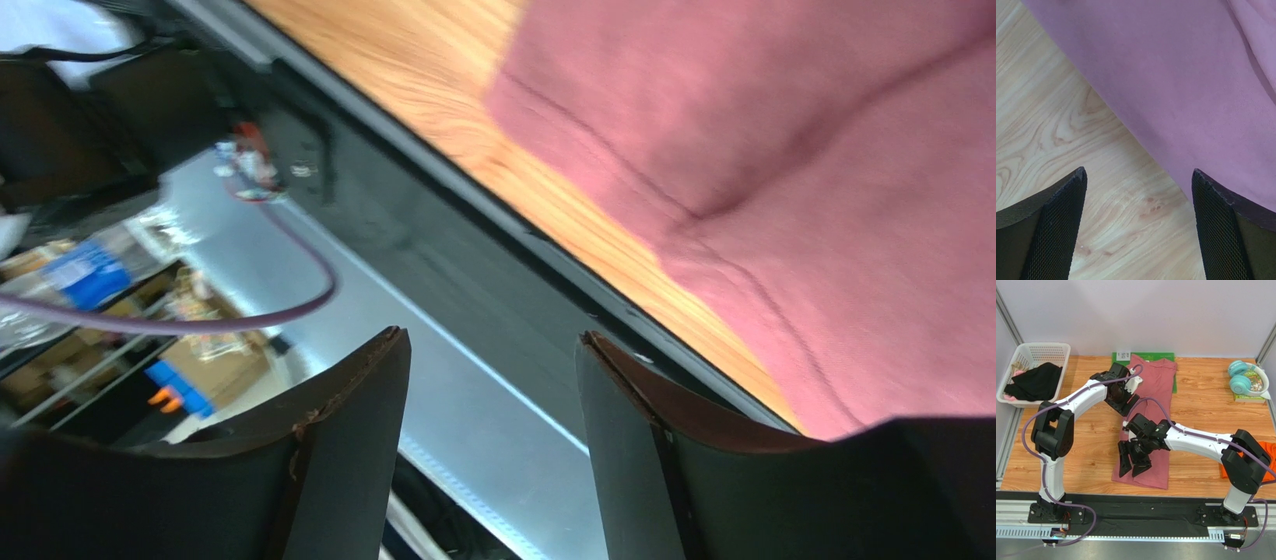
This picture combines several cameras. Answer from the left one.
Aligning the TCP with the pink hem at column 648, row 193 requires a shift to the right.
Moving straight along its axis, the tool tip reaches the level of the pink hem at column 648, row 193 after 5 centimeters.
